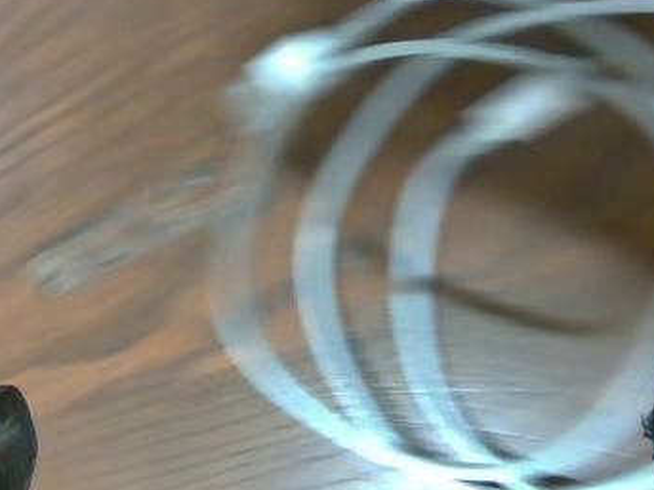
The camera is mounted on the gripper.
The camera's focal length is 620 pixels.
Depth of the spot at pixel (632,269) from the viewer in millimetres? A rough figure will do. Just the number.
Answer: 132
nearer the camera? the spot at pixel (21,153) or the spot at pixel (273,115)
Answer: spot at pixel (273,115)
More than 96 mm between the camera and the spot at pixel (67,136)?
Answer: yes
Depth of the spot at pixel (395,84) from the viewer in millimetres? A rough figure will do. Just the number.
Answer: 146
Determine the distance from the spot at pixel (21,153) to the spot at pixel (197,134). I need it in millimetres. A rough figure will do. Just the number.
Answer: 64
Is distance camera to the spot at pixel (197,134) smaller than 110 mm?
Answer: no
